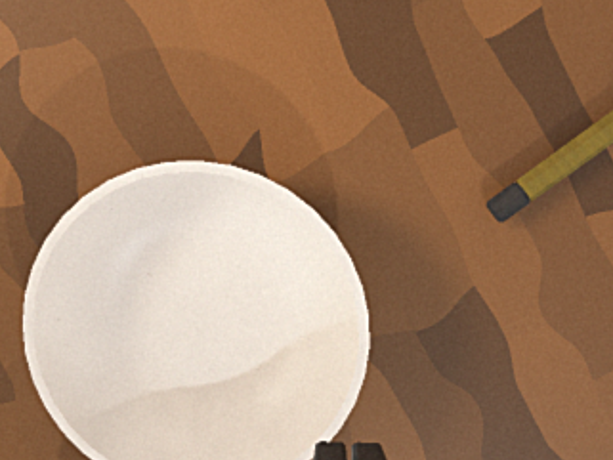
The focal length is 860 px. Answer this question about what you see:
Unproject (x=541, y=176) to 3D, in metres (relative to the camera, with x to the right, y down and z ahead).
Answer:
(0.070, -0.016, 0.256)

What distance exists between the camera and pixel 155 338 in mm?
274

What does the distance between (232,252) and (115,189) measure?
0.144 ft

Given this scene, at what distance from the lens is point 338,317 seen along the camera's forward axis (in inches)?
10.19

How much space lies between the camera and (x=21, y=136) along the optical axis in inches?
10.57

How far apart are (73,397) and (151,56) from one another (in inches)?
4.23

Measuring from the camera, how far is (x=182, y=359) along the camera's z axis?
27.5 cm

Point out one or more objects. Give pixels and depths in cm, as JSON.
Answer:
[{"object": "bowl", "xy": [195, 329], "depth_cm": 27.3}]

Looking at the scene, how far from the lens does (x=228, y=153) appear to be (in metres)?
0.267

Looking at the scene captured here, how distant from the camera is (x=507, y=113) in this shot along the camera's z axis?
261 millimetres

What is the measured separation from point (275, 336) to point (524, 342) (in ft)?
0.257

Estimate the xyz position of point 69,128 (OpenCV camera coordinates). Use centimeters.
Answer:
(-7.4, -3.2, 26.7)

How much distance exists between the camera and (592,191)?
264 mm

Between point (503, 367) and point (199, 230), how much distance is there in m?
0.106

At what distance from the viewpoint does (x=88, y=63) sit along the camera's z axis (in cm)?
26.3
